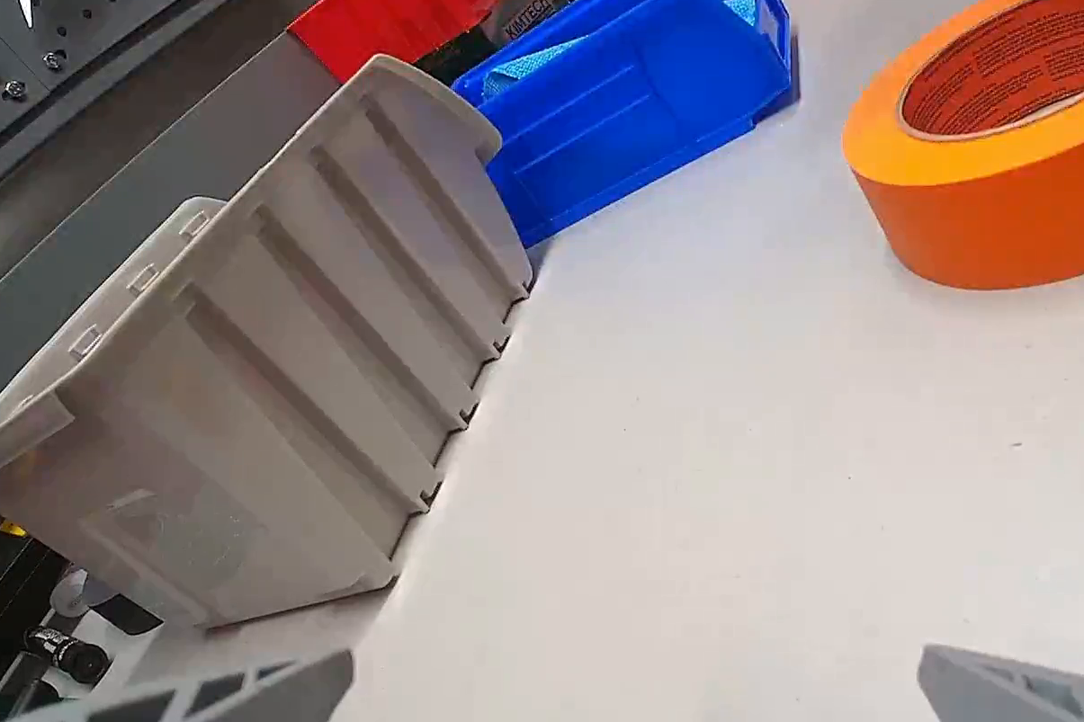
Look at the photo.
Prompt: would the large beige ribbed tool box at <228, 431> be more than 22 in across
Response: nope

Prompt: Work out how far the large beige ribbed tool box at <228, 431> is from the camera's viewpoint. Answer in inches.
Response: approximately 10.4 in

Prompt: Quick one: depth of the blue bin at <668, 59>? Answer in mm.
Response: approximately 386 mm

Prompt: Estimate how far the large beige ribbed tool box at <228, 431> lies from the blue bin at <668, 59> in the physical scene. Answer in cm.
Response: approximately 25.1 cm

